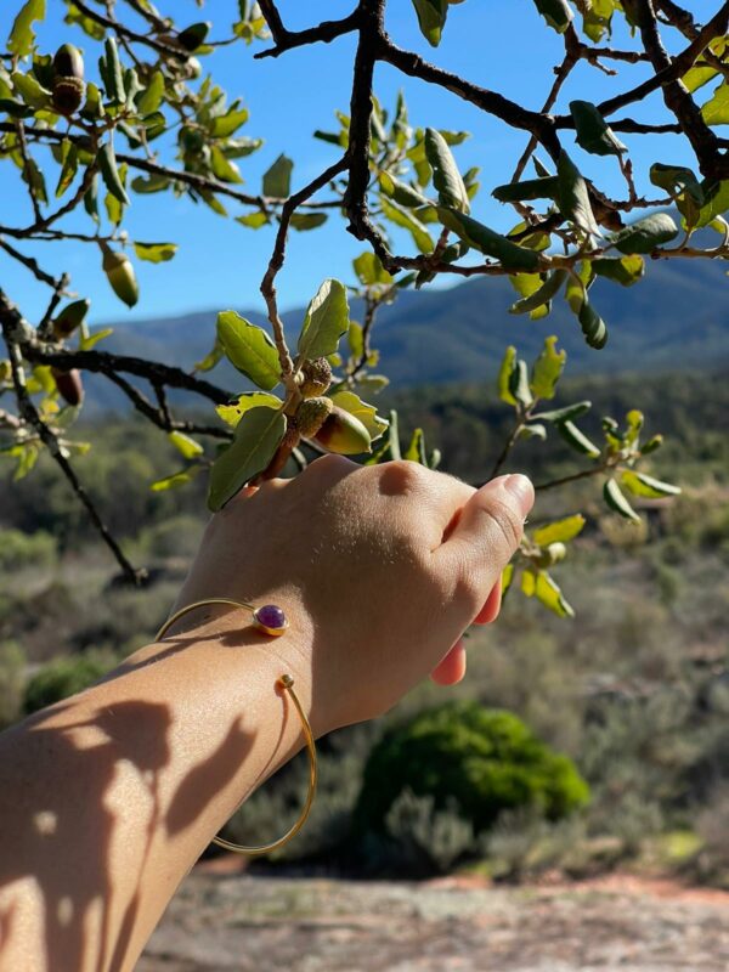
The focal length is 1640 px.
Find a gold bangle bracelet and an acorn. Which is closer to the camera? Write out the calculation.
Gold bangle bracelet: pixel (269, 627), depth ≈ 43.4 cm
Acorn: pixel (68, 79), depth ≈ 55.7 cm
Comparison: 43.4 < 55.7
Closer: gold bangle bracelet
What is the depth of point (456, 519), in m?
0.476
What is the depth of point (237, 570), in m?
0.457
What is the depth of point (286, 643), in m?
0.439
